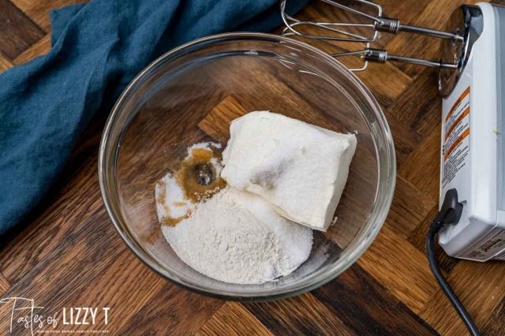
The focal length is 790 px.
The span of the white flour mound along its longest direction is 113 mm.
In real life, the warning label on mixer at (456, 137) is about 80 mm long.
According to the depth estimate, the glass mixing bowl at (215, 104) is 658 mm from the camera.
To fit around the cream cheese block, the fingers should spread 91 mm.
